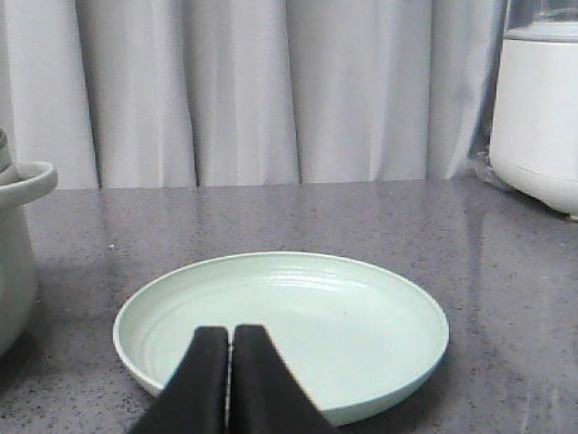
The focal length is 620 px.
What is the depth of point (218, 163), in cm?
77.7
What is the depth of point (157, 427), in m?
0.081
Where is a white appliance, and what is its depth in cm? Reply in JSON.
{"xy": [563, 111], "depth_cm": 55.9}
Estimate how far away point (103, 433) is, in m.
0.322
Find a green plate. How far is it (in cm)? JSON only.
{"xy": [332, 312], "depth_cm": 41.6}
